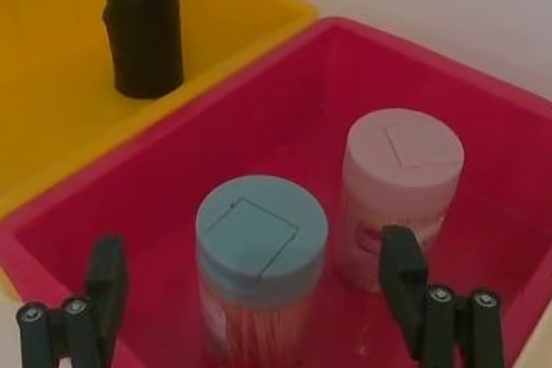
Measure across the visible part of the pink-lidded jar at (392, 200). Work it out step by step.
Physical span ≈ 4.2 cm
Edge pixels: (344, 193), (447, 209)
Apparent span = √((447 - 344)² + (209 - 193)²) = 104 px
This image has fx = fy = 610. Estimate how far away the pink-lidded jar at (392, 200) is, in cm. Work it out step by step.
Depth = focal length × physical span / apparent span = 610 × 4.2 / 104 = 24.6 cm
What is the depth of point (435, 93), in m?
0.326
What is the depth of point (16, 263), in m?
0.224
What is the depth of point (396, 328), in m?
0.275
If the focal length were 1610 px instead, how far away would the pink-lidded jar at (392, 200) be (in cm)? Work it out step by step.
Depth = focal length × physical span / apparent span = 1610 × 4.2 / 104 = 65.0 cm
